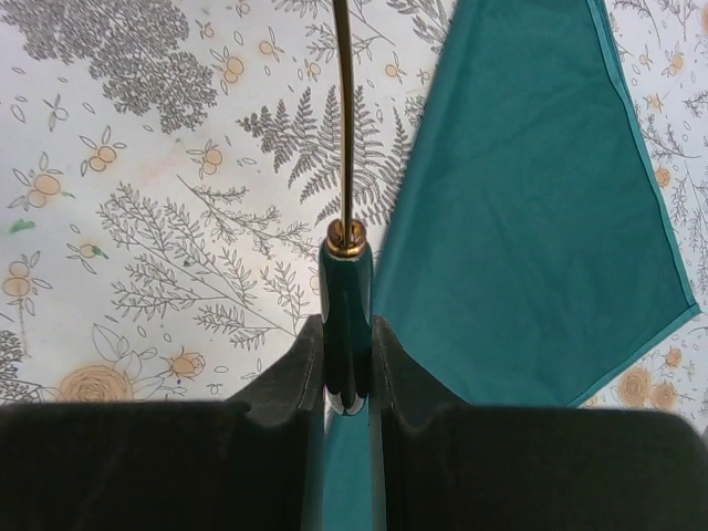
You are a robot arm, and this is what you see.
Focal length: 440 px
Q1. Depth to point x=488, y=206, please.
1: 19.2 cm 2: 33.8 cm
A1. 2

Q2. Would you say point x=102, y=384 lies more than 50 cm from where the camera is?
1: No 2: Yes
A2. 1

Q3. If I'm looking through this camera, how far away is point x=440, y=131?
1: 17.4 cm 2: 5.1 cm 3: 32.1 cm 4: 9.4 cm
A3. 3

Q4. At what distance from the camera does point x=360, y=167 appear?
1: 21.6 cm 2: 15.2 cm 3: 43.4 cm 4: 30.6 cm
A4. 4

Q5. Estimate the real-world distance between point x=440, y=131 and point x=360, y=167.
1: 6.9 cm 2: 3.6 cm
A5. 1

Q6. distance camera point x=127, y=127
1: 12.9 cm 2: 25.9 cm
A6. 2

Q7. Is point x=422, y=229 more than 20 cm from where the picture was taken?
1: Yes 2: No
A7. 1

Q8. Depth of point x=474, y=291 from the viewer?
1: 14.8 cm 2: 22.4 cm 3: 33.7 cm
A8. 3

